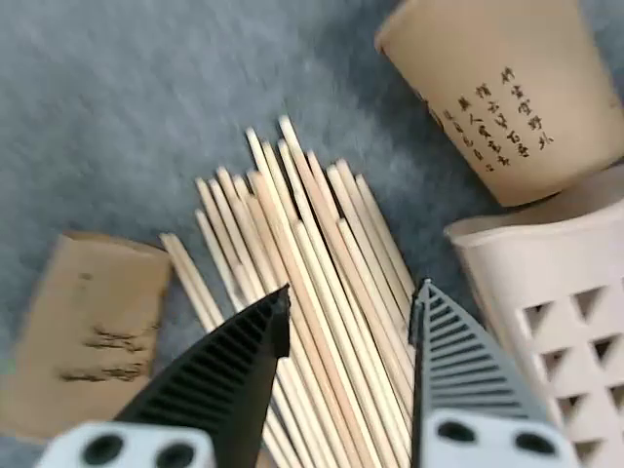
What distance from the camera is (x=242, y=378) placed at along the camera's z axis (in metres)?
0.096

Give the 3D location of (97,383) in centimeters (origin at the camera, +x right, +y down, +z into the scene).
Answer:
(-9.7, 6.8, 20.0)

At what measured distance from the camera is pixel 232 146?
0.786ft

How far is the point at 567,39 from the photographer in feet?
0.485

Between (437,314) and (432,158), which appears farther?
(432,158)

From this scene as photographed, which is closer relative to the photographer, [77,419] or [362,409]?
[77,419]

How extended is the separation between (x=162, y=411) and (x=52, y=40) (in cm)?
26.7

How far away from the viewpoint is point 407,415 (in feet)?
0.724

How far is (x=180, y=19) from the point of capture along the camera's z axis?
245 millimetres

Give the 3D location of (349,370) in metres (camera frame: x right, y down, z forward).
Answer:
(0.019, 0.071, 0.227)

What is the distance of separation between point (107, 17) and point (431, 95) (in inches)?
7.82

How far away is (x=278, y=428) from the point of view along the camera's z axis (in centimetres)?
23.8

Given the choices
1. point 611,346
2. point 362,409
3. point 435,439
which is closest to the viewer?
point 435,439

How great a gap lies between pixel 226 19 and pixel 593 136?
7.33 inches

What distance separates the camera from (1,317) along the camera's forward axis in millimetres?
279

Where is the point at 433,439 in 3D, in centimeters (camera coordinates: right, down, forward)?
(2.0, 3.3, 7.2)

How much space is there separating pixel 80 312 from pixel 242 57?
0.151 meters

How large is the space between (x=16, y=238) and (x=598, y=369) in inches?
12.19

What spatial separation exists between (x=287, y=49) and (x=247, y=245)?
4.14 inches

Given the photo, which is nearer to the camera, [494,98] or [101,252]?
[494,98]

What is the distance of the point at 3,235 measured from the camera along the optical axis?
276 mm

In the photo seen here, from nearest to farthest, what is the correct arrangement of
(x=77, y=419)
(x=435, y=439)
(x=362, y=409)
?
(x=435, y=439)
(x=77, y=419)
(x=362, y=409)

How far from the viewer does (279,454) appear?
0.240m
